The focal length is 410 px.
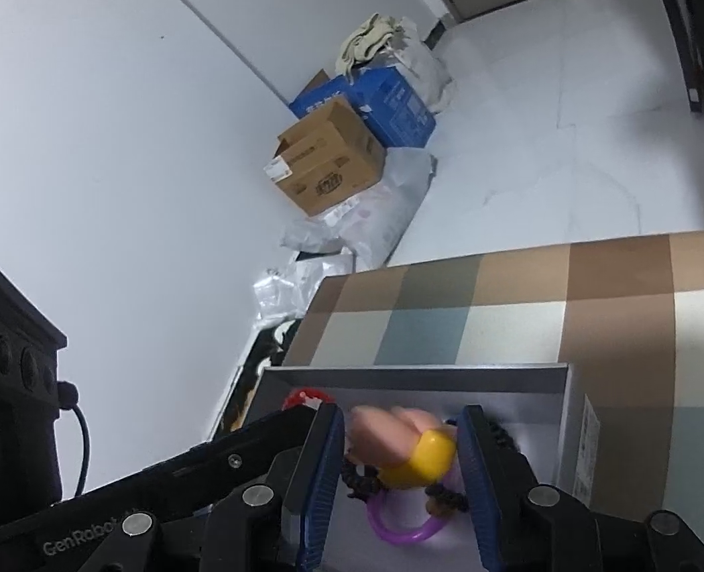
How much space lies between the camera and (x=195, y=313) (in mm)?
1021

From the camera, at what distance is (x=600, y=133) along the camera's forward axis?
2.727 ft

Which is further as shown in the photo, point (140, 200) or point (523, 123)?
point (523, 123)

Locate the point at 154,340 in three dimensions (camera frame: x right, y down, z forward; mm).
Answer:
(-492, 128, 937)

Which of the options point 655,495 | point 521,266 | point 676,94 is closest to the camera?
point 655,495

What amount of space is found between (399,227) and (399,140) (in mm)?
330

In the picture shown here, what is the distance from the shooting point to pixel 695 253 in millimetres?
162

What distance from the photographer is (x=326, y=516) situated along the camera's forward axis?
0.08 m

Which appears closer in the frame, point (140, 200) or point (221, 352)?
point (140, 200)

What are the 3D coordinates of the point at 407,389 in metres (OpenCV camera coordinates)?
(0.027, 0.051, 0.196)

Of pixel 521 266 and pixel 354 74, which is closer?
pixel 521 266

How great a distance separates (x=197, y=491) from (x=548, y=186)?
940 millimetres

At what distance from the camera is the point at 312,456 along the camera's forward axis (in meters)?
0.09

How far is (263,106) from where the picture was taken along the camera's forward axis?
46.78 inches

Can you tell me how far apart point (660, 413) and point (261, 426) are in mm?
167

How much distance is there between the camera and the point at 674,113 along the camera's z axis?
701 mm

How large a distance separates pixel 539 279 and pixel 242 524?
21.5 cm

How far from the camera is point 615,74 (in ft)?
3.01

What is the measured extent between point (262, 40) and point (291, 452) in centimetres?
143.0

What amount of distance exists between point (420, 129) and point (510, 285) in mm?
1168

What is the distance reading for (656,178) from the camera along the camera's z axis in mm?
657

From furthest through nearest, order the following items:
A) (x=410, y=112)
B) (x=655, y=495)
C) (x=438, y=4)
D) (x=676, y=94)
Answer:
(x=438, y=4)
(x=410, y=112)
(x=676, y=94)
(x=655, y=495)

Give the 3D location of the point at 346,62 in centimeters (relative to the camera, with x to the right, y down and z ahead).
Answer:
(-3.8, -75.8, 125.8)
